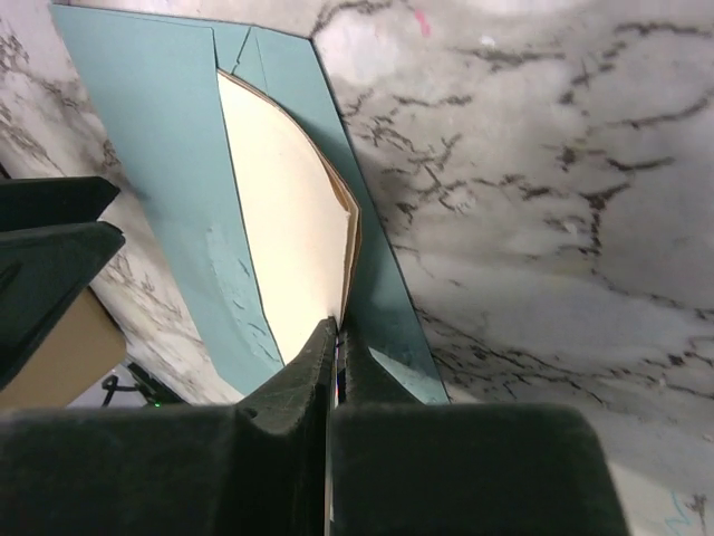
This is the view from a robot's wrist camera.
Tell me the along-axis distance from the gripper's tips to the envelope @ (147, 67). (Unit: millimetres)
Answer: 60 mm.
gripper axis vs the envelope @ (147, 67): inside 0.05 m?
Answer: no
